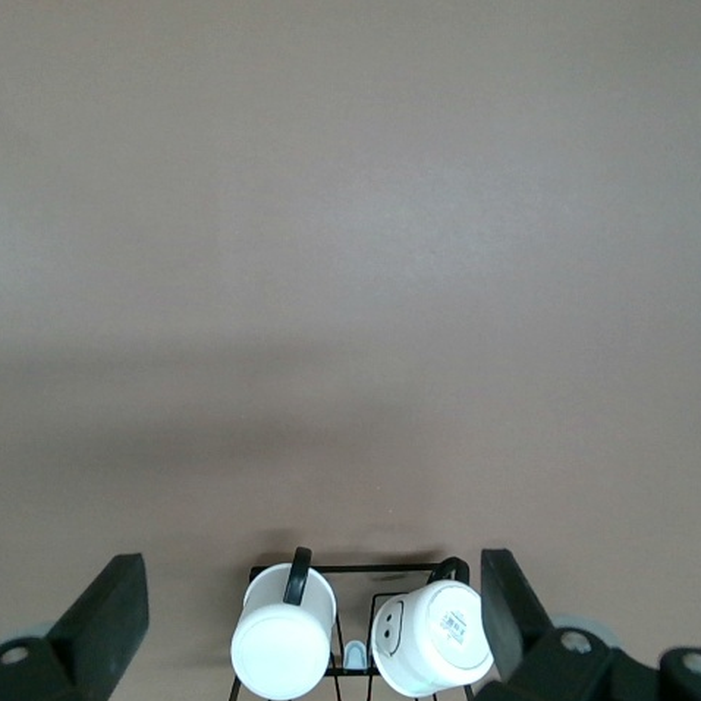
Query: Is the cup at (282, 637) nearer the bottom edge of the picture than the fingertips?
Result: yes
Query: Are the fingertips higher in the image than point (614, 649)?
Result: yes
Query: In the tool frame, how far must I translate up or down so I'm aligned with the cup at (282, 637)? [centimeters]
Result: 21.9 centimeters down
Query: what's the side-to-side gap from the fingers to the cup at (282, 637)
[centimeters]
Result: 4.7 centimeters to the left
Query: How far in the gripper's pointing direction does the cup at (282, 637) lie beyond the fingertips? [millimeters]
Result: 298 millimeters
